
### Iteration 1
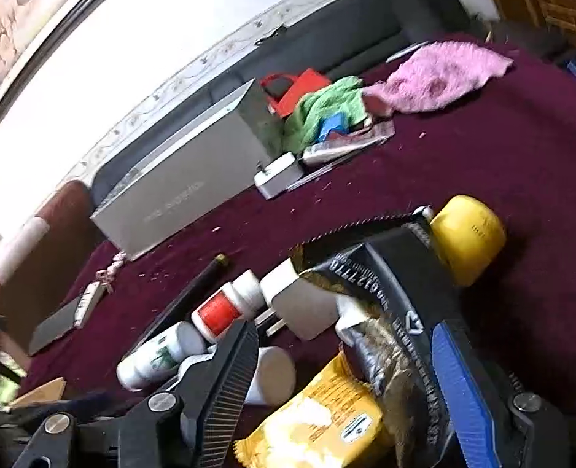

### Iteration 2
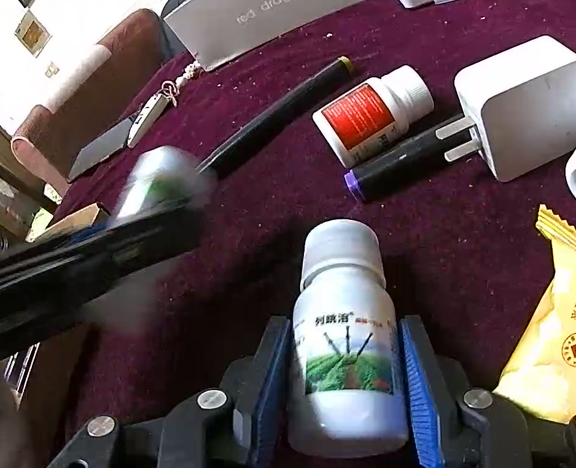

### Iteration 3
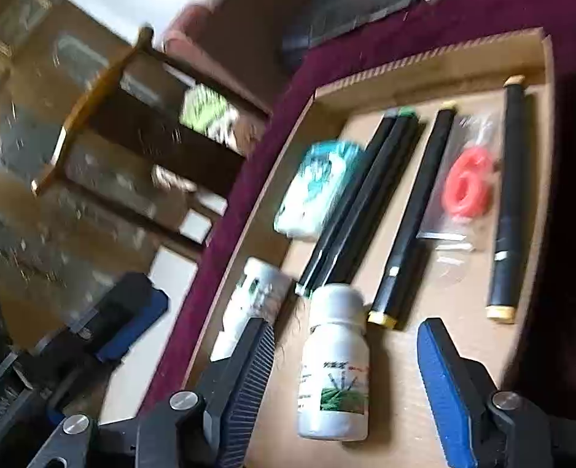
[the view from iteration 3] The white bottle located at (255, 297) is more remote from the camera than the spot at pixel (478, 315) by 4.0 inches.
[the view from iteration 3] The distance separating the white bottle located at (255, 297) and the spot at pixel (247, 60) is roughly 46.8 inches.
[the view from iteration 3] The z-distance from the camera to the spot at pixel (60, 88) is 92.7 inches.
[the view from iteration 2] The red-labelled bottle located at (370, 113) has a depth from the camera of 6.6 inches.
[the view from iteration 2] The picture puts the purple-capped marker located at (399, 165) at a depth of 6.1 inches.
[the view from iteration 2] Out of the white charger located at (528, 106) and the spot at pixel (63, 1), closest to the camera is the white charger located at (528, 106).
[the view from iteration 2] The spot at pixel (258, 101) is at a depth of 12.1 inches.
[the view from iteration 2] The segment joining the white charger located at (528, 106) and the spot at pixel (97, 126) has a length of 61.3 inches.
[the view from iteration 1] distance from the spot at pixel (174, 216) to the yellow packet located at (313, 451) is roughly 16.3 inches
